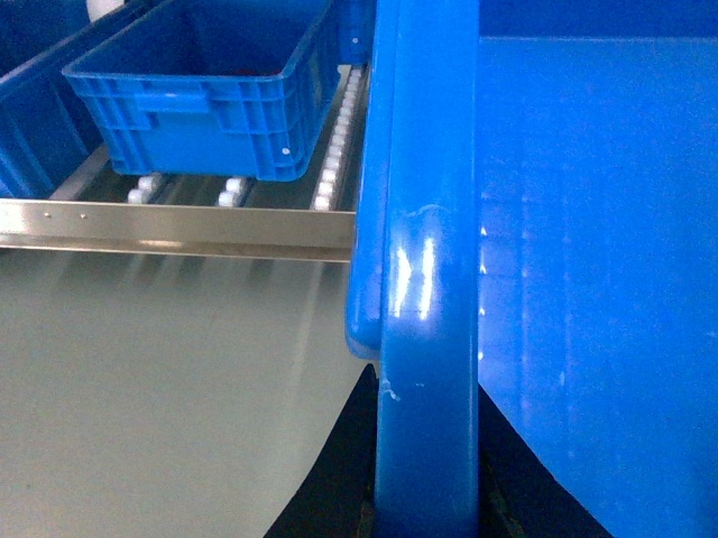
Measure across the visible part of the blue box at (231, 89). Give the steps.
True size: about 43.0 cm
Endpoints: (71, 85), (334, 92)
Size in pixels = sqrt((334 - 71)^2 + (92 - 85)^2) = 263 px
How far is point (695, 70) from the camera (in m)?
0.258
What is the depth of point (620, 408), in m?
0.223
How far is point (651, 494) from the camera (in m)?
0.203
